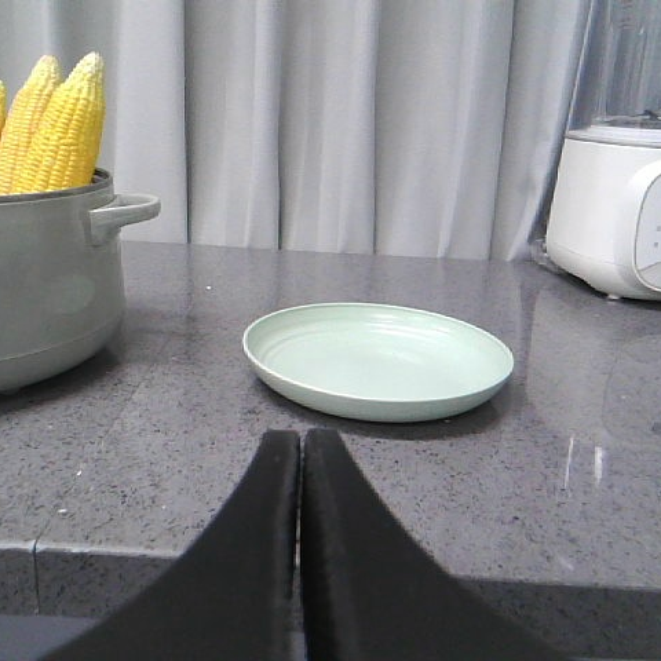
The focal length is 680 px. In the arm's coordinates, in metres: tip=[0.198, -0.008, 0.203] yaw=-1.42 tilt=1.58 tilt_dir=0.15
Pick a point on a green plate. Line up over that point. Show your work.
Green plate: at (379, 360)
Where the gripper would land: below the picture
Error right in the picture ≈ 0.062 m
Error up in the picture ≈ 0.382 m
Picture right, in the arm's axes = (cos(yaw), sin(yaw)) = (cos(-1.42), sin(-1.42)) = (0.150, -0.989)
Picture up, in the arm's axes = (-sin(yaw), cos(yaw)) = (0.989, 0.150)
Move = error right × picture right + error up × picture up = 0.062 × (0.150, -0.989) + 0.382 × (0.989, 0.150) = (0.387, -0.004) m
New position = tip + move = (0.198, -0.008) + (0.387, -0.004) = (0.585, -0.012) m
Length of the move = √(0.387² + (-0.004)²) = 0.387 m
Lined up already (within 0.02 m)? 0.387 ≥ 0.02, so no
